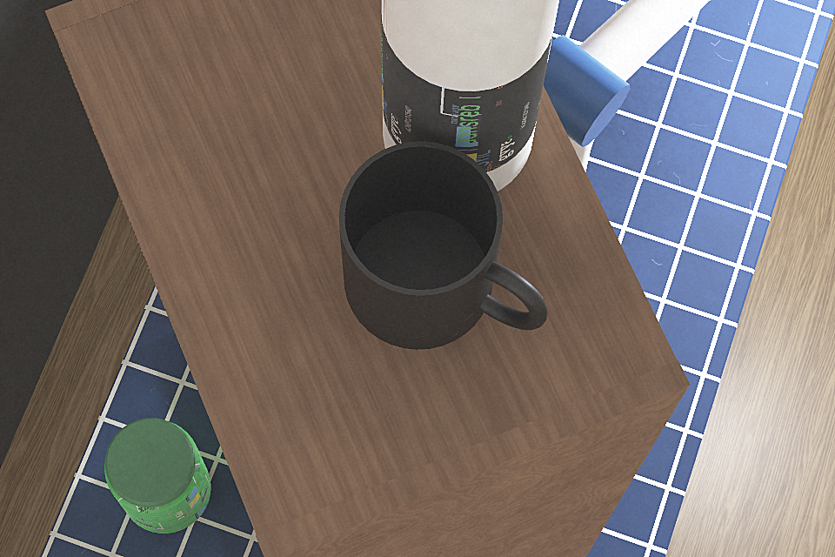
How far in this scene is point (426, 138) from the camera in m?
0.973

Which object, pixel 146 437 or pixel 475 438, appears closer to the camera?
pixel 475 438

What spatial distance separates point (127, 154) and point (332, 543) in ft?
0.834

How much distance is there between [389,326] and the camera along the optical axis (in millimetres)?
991

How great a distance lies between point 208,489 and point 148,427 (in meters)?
0.113

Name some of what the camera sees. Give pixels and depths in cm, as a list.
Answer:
- jar [157, 475]: 155.5 cm

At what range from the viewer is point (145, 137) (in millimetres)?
1060

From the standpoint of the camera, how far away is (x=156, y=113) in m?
1.065

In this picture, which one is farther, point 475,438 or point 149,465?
point 149,465

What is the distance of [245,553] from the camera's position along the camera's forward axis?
65.36 inches

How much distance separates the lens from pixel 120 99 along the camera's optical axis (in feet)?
3.501

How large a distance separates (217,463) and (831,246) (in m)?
1.322

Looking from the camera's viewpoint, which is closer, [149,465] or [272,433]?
[272,433]

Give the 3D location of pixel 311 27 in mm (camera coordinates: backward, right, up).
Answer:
(-1083, -63, 149)

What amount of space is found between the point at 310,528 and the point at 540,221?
220 mm

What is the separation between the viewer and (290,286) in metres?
1.032

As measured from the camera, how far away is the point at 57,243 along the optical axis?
8.211 ft

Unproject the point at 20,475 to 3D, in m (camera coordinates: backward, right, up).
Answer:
(-2.590, -0.565, -0.280)
